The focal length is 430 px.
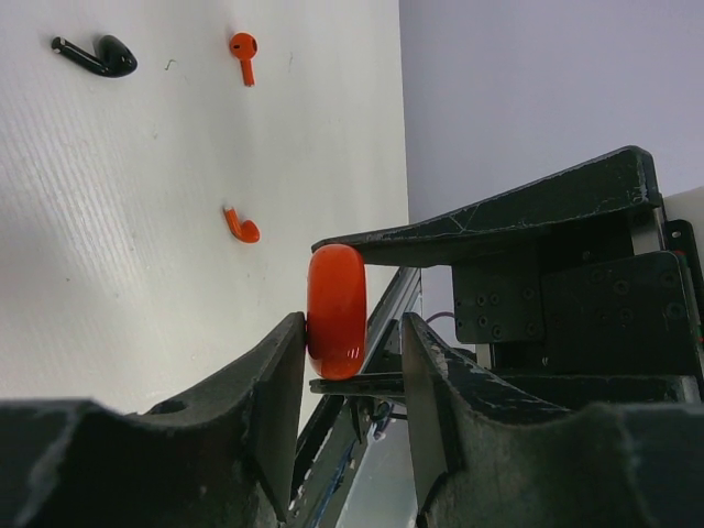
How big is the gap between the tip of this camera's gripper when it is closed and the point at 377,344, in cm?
46.6

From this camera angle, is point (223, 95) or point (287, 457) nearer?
point (287, 457)

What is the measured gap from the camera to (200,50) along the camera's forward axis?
0.239 metres

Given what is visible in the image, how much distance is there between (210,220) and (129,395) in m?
0.105

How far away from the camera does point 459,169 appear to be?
29.81 inches

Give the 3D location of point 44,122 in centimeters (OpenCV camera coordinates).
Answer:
(-11.9, -5.3, 16.1)

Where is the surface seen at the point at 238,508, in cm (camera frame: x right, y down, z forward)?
(-1.9, 3.8, 6.6)

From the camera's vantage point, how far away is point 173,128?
0.731 feet

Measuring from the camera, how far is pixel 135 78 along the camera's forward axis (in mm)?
198

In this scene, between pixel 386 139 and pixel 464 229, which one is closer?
pixel 464 229

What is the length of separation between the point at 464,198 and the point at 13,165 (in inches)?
27.62

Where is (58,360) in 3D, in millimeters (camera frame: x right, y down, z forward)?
(-120, 39, 170)

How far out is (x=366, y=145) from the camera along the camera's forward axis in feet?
1.727

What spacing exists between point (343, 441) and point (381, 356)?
0.137 meters

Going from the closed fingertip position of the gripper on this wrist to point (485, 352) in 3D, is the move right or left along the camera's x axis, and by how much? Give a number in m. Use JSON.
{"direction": "right", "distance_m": 0.061}

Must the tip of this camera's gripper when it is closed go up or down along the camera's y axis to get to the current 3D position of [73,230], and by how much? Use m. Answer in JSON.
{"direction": "up", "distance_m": 0.033}

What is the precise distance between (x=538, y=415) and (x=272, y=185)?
0.283 meters

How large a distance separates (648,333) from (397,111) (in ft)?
1.892

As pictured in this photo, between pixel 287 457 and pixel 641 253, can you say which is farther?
pixel 641 253

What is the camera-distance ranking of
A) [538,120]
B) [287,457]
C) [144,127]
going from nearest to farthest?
[287,457] < [144,127] < [538,120]

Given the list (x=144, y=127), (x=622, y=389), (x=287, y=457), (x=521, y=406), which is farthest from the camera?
(x=144, y=127)

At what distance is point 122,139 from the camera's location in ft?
0.635

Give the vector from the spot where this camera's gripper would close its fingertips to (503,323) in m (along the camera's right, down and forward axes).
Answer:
(0.066, 0.008, 0.040)

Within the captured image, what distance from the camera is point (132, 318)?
8.06 inches

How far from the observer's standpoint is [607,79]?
62.8 cm

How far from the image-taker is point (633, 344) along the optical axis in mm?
143
